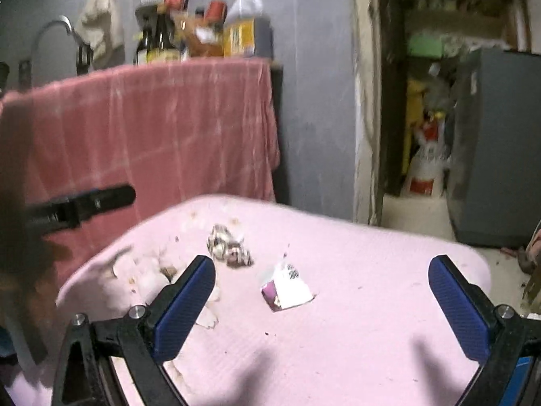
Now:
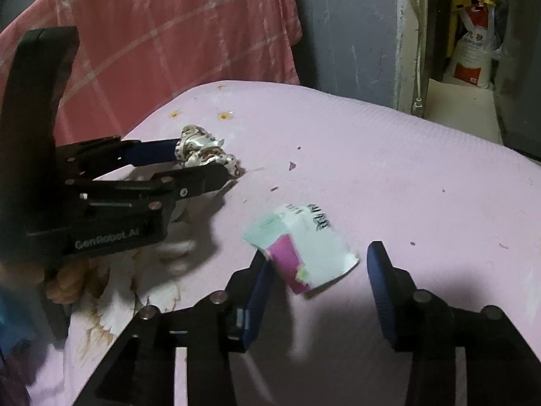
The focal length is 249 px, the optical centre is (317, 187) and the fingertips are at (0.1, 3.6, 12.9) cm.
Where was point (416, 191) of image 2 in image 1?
[360, 265]
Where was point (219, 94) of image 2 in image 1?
[226, 205]
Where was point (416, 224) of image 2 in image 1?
[361, 280]
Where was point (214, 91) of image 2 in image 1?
[222, 202]
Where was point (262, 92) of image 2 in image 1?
[258, 206]
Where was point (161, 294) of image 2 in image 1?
[203, 318]
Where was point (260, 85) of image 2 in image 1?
[254, 201]
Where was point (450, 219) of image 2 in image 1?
[380, 277]
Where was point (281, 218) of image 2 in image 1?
[271, 273]
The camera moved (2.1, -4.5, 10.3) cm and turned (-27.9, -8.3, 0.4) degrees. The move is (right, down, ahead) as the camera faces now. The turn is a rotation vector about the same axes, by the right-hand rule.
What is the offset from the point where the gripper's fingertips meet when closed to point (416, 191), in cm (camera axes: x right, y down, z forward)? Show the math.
Match in image 1: (360, 265)
Lens distortion: too large to triangulate
Depth by eye ≈ 14.0 cm
Right of the camera ≈ 5.9 cm
Down from the camera ≈ 0.2 cm
From the fingertips = (right, down, depth) − fingertips = (5.9, 0.2, 14.0) − (0.1, 3.6, 12.9) = (5.8, -3.4, 1.1) cm
Would closing now pinch that exact spot? no
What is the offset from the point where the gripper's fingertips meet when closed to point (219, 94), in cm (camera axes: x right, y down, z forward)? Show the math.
Match in image 1: (226, 205)
Lens distortion: too large to triangulate
Depth by eye ≈ 23.9 cm
Right of the camera ≈ -10.6 cm
Down from the camera ≈ -10.1 cm
From the fingertips = (right, down, depth) − fingertips = (-10.6, -10.1, 23.9) − (0.1, 3.6, 12.9) = (-10.7, -13.7, 11.0) cm
Would closing now pinch that exact spot? no
